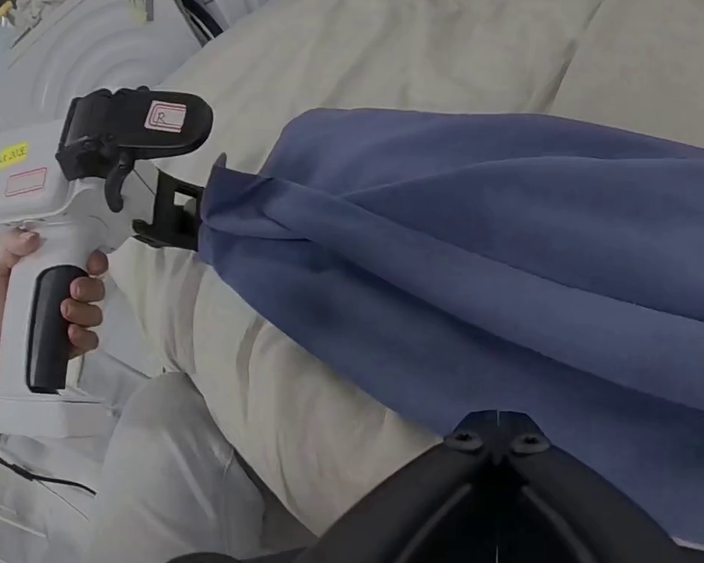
The distance between the lens and point (159, 275) is 36.3 centimetres.
In camera coordinates, point (310, 473) has a depth of 20.4 centimetres.
Between point (665, 10) and point (389, 331), the one lying at greater depth is point (665, 10).
